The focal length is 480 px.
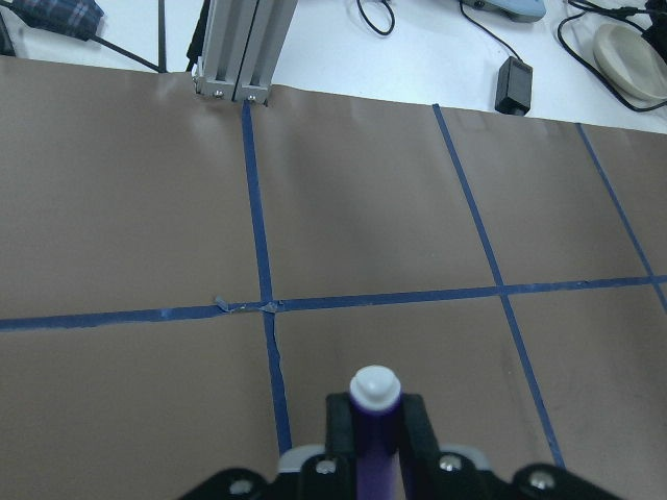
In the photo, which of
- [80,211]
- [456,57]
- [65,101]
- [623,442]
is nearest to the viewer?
[80,211]

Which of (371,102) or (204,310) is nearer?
(204,310)

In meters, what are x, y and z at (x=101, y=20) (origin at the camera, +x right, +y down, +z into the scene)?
(-0.246, -0.243, 0.504)

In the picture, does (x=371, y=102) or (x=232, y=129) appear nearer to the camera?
(x=232, y=129)

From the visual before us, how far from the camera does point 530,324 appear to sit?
0.484 m

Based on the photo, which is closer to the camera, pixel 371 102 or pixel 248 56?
pixel 248 56

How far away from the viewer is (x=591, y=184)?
24.54 inches

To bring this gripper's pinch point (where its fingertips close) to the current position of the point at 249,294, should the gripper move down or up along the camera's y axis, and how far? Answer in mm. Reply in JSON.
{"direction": "up", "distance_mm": 23}

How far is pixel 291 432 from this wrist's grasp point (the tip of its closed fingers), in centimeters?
21.5

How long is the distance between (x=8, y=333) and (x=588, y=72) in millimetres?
979

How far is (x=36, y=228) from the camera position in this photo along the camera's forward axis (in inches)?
13.92

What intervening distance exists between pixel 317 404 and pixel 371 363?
60mm

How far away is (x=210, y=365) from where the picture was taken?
0.356 metres

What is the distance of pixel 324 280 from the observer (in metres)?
0.422

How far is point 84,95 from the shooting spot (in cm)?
41.5

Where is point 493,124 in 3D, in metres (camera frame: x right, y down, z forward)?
(0.197, -0.160, 0.605)

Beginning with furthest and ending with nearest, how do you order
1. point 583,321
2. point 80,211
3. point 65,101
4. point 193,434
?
point 583,321, point 65,101, point 80,211, point 193,434

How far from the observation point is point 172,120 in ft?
1.431

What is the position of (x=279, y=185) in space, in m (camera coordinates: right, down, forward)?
(-0.052, -0.061, 0.447)

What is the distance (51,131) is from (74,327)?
16.7 cm

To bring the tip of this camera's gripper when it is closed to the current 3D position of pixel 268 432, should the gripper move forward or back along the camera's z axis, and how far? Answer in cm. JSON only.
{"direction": "forward", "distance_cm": 19.0}

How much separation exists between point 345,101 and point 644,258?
415 millimetres

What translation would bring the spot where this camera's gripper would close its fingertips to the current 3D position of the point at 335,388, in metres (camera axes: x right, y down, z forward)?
(-0.013, 0.050, 0.222)

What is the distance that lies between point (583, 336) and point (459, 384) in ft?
0.561

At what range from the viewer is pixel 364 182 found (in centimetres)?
48.6

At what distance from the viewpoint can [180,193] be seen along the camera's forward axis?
1.337 ft

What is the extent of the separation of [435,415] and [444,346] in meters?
0.062
